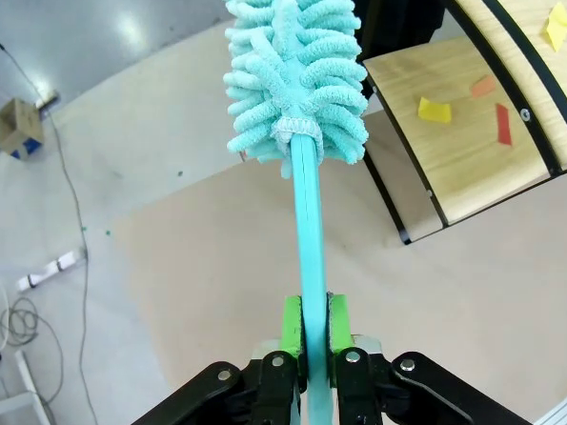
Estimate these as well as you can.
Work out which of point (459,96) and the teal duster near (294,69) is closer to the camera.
teal duster near (294,69)
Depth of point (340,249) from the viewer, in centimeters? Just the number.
47.4
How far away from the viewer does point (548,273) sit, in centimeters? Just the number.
44.3
